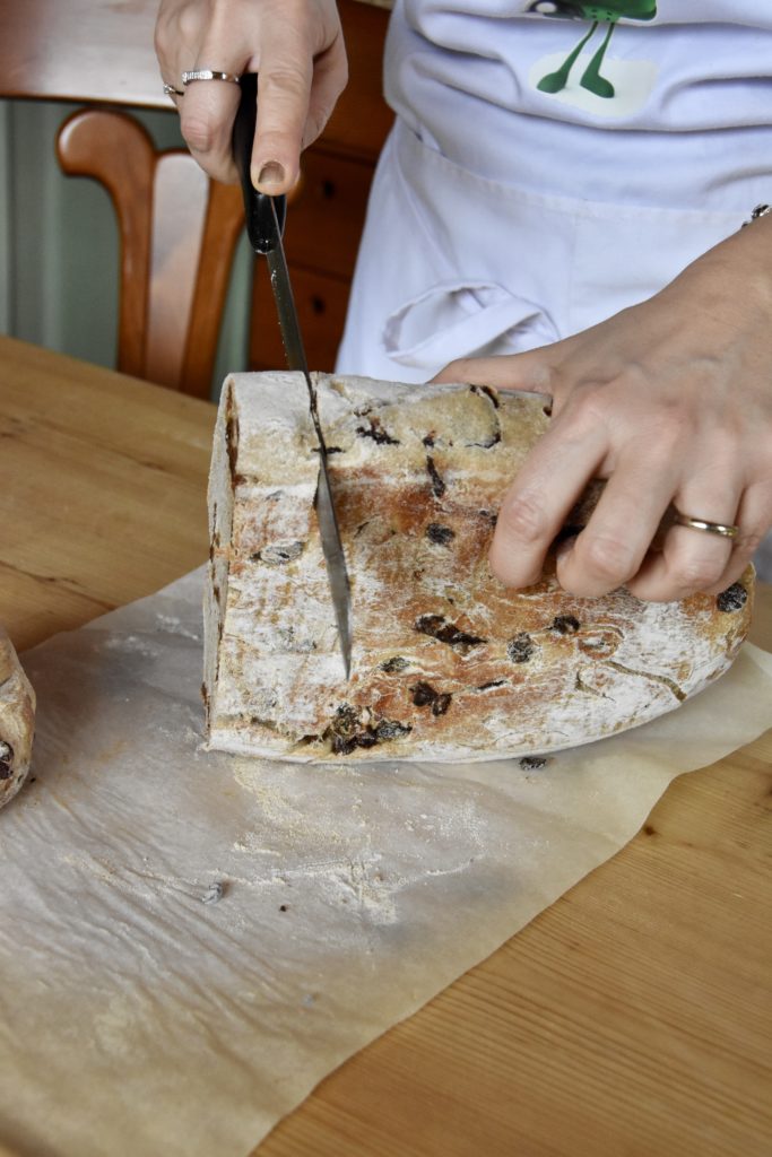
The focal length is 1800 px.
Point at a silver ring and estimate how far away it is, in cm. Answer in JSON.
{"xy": [707, 525], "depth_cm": 56.4}
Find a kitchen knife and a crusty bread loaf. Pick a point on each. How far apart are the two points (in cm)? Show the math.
Kitchen knife: at (293, 341), depth ≈ 58.0 cm
Crusty bread loaf: at (417, 590), depth ≈ 59.6 cm
Offset across the image ≈ 9.0 cm
Depth offset = 59.6 − 58.0 = 1.6 cm
Distance = √(offset across the image² + depth offset²) = √(9.0² + 1.6²) = 9.1 cm
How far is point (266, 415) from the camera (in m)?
0.57
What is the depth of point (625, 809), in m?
0.61
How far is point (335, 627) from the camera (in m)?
0.60
